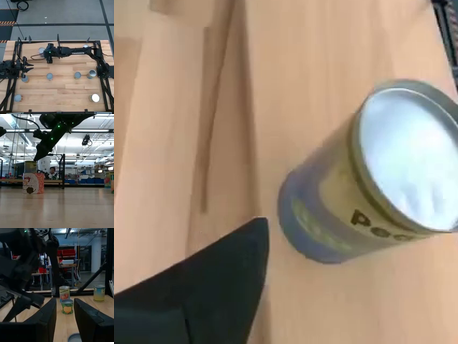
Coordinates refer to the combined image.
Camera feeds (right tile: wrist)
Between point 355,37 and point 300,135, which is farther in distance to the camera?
point 355,37

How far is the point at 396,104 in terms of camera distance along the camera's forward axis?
0.484 feet

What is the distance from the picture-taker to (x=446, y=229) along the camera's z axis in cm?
13.0

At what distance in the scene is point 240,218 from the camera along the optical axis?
0.823 ft

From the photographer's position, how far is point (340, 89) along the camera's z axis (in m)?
0.26

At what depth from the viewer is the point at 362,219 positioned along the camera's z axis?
0.480ft

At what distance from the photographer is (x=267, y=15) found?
26.6cm

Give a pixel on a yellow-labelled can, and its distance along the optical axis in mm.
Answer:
(394,174), 131 mm

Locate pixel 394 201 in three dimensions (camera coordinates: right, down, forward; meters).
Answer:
(0.041, 0.011, 0.126)

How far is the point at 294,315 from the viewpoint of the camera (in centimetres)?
19.5

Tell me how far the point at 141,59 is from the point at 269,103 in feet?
0.34

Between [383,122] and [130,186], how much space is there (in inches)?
6.69

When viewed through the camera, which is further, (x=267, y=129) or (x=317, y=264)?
(x=267, y=129)

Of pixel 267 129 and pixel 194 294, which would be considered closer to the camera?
pixel 194 294

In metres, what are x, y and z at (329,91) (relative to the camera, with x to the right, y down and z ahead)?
(0.033, -0.060, 0.260)

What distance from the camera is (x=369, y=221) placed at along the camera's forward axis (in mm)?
145

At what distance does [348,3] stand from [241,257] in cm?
28.3

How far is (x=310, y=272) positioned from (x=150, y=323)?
0.535ft
